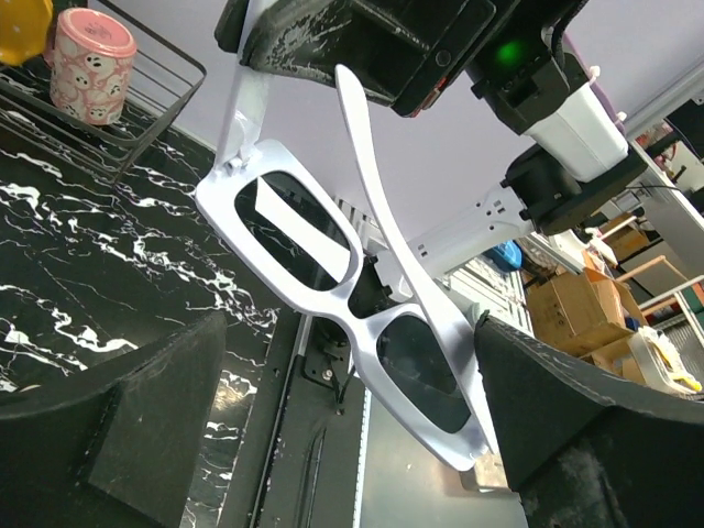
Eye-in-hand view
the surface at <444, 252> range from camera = 53 centimeters
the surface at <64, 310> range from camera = 46 centimeters
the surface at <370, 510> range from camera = 54 centimeters
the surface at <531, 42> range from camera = 24 centimeters
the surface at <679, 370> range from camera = 226 centimeters
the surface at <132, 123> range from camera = 67 centimeters
